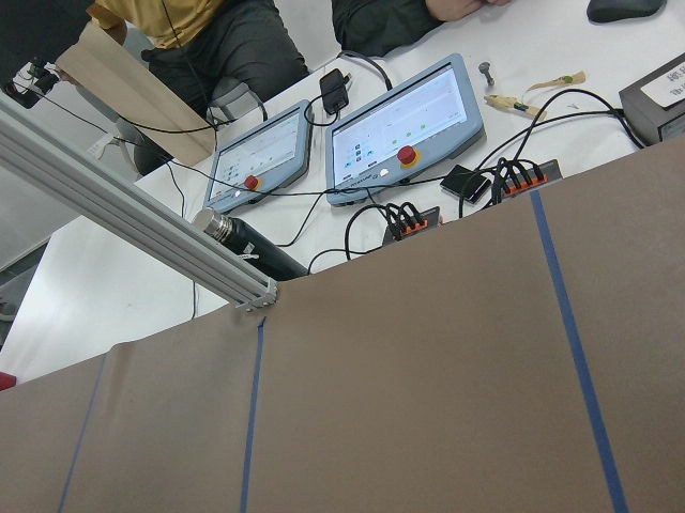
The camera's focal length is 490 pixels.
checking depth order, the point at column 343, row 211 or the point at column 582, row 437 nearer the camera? the point at column 582, row 437
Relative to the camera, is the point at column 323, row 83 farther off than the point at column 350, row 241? yes
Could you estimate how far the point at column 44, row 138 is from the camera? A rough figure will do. around 48 centimeters
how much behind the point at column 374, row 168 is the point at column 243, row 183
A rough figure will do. around 24 centimeters
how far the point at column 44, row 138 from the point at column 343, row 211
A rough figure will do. around 51 centimeters
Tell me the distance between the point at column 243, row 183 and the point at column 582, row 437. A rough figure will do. around 86 centimeters
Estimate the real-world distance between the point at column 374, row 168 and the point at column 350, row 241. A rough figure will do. around 13 centimeters
